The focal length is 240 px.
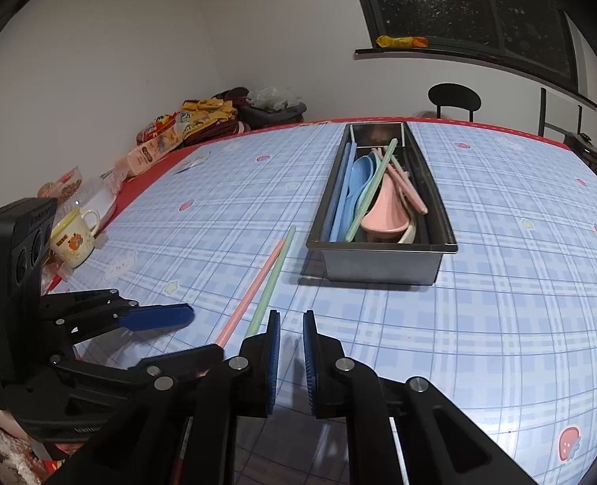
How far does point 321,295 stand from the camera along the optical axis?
0.175 meters

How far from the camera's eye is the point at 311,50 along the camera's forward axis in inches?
37.80

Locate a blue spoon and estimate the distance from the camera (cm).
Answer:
(361, 173), 26.6 cm

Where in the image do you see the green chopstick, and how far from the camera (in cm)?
(272, 284), 19.3 cm

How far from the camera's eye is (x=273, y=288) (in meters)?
0.190

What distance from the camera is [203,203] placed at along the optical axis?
343mm

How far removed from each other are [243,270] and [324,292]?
0.079 meters

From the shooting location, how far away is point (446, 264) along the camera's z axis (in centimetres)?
16.6

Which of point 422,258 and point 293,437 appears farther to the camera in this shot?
point 422,258

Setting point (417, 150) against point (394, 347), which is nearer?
point (394, 347)

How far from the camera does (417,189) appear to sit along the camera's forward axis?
0.752 ft

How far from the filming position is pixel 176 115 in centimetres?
76.6

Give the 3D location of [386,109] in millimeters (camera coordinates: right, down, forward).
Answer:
(456, -690, 1064)

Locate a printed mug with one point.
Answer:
[74, 240]

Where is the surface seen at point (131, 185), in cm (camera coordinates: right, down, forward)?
(-51.3, -18.5, 61.1)

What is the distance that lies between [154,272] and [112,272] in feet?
0.334

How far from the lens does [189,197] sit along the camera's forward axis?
377mm

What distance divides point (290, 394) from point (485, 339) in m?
0.129

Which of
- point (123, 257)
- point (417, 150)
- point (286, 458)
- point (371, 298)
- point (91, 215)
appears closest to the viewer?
point (286, 458)

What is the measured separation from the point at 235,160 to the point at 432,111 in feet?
3.561

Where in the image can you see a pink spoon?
(386, 213)

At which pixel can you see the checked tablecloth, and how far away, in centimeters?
[470, 331], 12.1 centimeters

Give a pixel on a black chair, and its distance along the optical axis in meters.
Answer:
[454, 98], 0.751 meters
